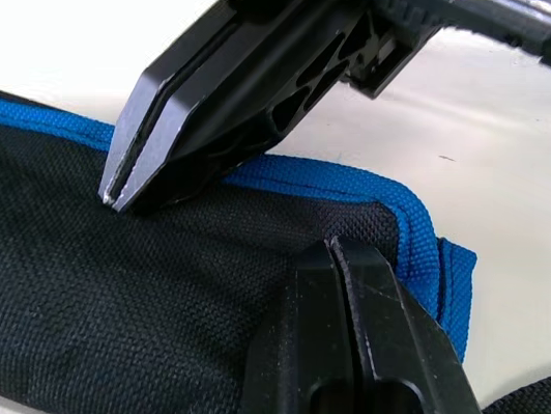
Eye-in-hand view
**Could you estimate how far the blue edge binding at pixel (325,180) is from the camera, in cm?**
11.1 cm

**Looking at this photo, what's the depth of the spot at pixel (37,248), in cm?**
8.7 cm

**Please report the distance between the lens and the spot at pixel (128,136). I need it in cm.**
8.9 cm

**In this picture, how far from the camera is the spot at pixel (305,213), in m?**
0.105 m

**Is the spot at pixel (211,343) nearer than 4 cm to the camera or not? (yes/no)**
no

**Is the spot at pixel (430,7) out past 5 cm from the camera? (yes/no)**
yes

